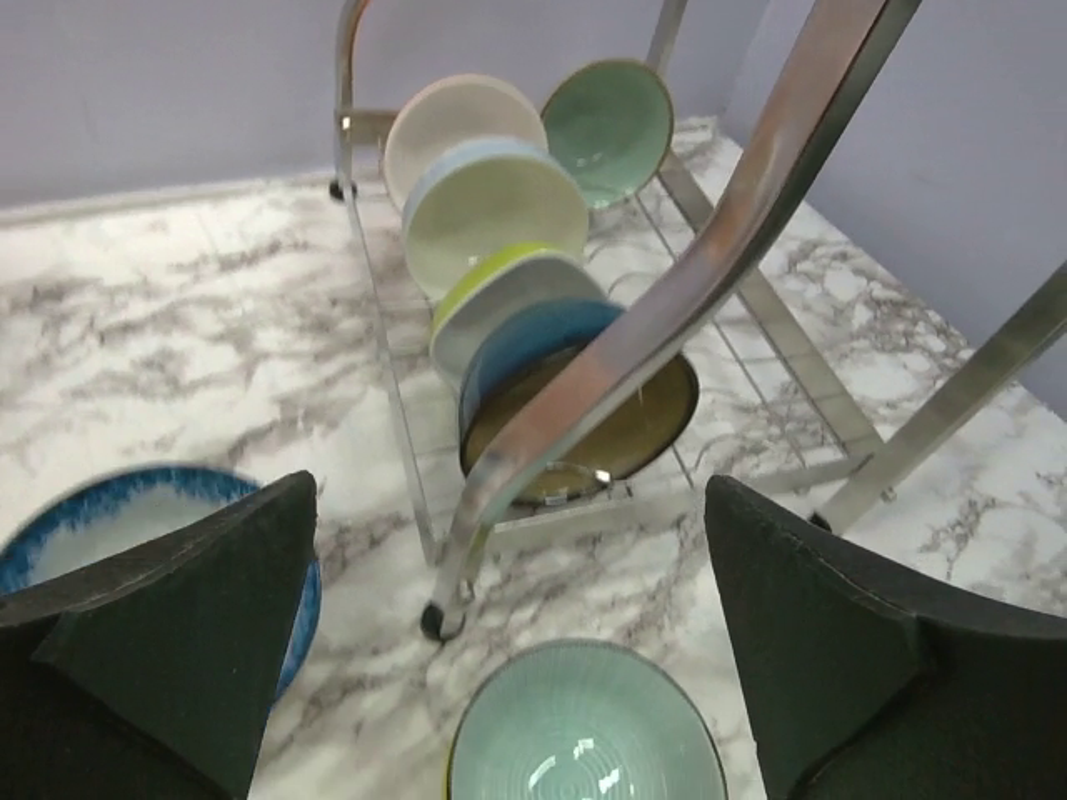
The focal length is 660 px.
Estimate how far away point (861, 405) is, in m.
0.53
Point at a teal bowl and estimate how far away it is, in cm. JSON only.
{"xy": [579, 720], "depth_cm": 29.5}
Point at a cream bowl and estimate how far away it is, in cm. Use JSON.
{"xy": [494, 192], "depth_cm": 40.4}
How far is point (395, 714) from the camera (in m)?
0.32
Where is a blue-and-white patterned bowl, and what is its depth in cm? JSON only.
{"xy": [135, 507], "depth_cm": 27.6}
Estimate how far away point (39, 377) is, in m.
0.39
